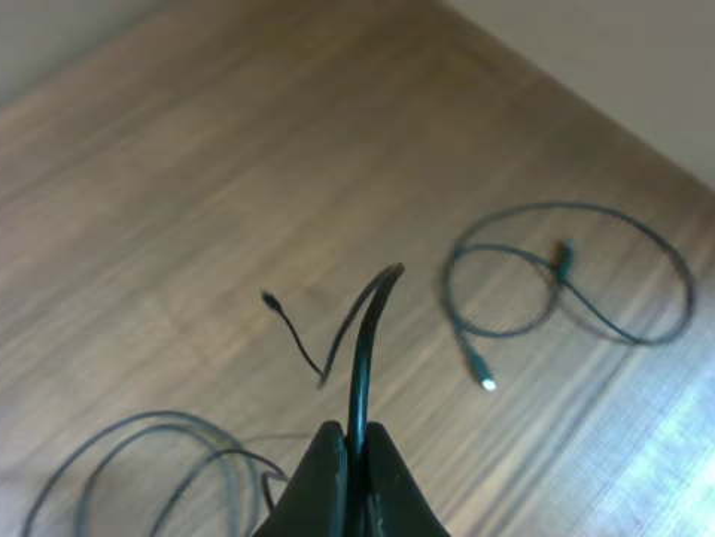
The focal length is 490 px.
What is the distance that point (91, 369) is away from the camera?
0.425 m

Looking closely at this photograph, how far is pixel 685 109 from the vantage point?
1.585 feet

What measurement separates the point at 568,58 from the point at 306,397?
0.461 m

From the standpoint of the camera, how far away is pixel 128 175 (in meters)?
0.498

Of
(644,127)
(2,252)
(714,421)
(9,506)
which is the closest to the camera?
(9,506)

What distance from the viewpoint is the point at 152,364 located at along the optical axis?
428 millimetres

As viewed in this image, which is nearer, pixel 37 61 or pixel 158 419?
pixel 158 419

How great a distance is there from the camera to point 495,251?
0.480 meters

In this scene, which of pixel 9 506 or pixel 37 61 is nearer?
pixel 9 506

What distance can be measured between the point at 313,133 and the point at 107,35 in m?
0.283

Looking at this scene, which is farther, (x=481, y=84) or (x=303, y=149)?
(x=481, y=84)

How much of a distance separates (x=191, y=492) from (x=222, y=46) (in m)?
0.478

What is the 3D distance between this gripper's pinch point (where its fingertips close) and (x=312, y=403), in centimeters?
33.9

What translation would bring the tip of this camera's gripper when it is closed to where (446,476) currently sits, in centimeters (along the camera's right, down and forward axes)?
(7.5, 13.9, 30.8)

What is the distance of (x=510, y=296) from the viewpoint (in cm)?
46.3

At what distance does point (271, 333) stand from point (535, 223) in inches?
11.22

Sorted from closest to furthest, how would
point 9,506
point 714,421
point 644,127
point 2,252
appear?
point 9,506, point 714,421, point 2,252, point 644,127

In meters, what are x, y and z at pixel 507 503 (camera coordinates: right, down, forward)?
(0.123, 0.193, 0.397)

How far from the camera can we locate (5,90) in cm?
52.4

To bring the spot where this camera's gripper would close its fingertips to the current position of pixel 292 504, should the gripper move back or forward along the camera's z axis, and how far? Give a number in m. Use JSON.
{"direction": "back", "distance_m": 0.033}

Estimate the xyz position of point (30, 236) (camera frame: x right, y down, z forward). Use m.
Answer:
(-0.322, -0.032, 0.470)

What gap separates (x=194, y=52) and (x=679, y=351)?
0.602 metres

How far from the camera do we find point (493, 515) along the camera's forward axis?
0.393 metres

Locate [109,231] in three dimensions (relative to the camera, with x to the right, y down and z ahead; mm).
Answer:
(-245, -36, 474)

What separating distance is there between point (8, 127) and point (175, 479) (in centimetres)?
41.6

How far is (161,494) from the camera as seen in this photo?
1.280 feet

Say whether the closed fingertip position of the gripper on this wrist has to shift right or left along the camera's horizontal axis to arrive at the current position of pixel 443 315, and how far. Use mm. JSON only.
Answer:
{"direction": "right", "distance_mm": 81}
